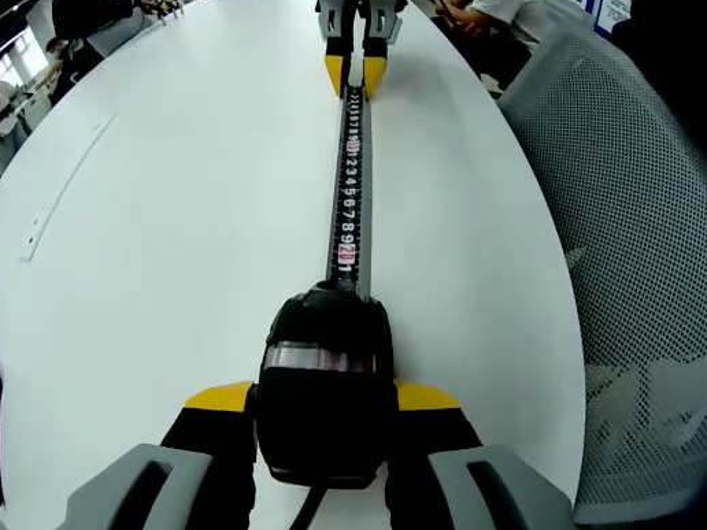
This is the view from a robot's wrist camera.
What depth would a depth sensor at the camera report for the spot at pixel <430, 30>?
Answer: Maybe 40.9 centimeters.
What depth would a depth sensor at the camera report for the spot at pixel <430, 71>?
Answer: Maybe 31.6 centimeters.
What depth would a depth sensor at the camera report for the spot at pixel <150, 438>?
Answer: Maybe 13.3 centimeters.
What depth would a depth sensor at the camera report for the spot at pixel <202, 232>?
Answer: Maybe 20.5 centimeters.
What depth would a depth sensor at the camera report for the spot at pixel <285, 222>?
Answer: Maybe 20.8 centimeters.
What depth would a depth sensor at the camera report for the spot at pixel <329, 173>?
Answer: Maybe 22.9 centimeters.
